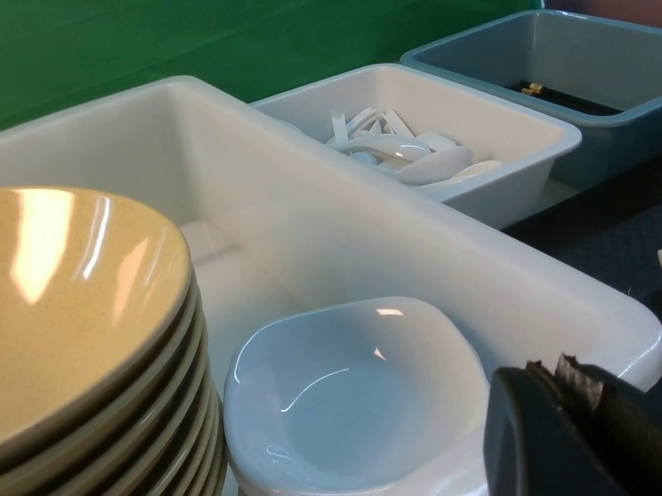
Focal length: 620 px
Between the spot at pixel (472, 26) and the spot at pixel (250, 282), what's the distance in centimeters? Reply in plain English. Looks like 47.3 cm.
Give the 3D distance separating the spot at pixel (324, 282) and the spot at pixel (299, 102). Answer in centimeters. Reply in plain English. It comes to 28.3 cm.
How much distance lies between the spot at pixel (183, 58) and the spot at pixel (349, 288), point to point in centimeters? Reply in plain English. Around 33.3 cm.
